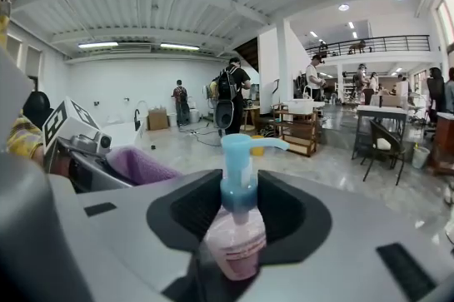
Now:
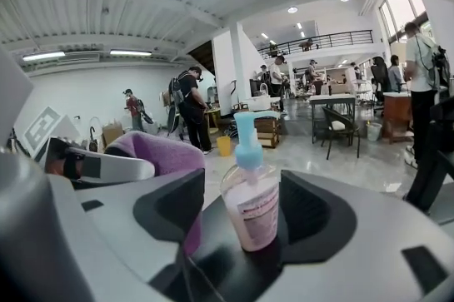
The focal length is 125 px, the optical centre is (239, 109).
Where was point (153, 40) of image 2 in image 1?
[201, 35]
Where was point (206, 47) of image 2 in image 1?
[252, 44]
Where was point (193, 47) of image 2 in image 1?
[240, 43]
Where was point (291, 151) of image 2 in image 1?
[327, 164]
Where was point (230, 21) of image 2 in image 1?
[276, 18]
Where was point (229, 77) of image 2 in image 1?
[272, 76]
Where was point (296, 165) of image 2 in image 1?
[328, 181]
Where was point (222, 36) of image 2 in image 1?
[268, 33]
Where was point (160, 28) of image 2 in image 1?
[207, 24]
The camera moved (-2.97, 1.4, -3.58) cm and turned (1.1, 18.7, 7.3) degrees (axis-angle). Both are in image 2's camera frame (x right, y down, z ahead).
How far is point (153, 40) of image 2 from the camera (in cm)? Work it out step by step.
In image 1: (201, 35)
Lens distortion: too large to triangulate
Estimated depth ≈ 292.6 cm
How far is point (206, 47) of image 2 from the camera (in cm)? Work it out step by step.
In image 1: (252, 44)
Lens distortion: too large to triangulate
Estimated depth ≈ 398.9 cm
